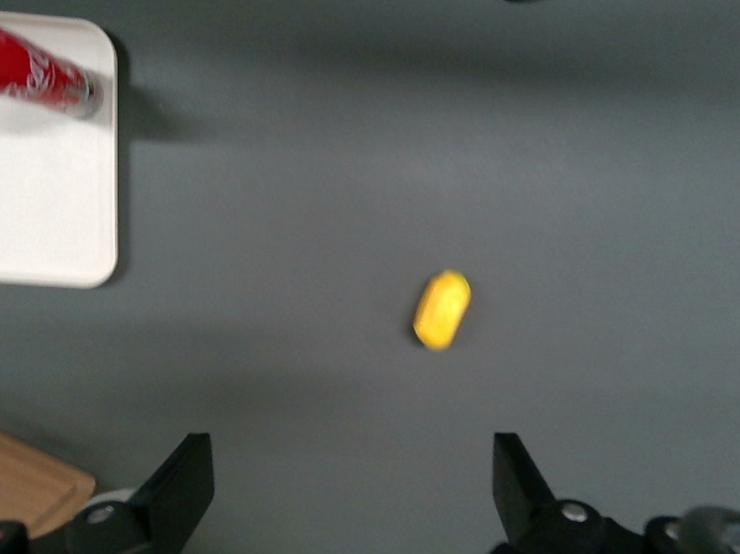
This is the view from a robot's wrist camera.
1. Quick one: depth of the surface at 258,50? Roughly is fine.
It's about 49 centimeters away.
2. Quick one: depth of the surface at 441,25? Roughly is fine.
It's about 50 centimeters away.
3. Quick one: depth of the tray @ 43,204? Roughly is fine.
It's about 50 centimeters away.
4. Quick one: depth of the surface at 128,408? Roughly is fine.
It's about 54 centimeters away.
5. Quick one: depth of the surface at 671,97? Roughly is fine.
It's about 51 centimeters away.
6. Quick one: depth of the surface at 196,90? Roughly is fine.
It's about 49 centimeters away.
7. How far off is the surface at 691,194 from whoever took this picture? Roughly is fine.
The surface at 691,194 sits about 53 centimeters away.
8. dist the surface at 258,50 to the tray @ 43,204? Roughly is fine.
Looks like 28 centimeters.
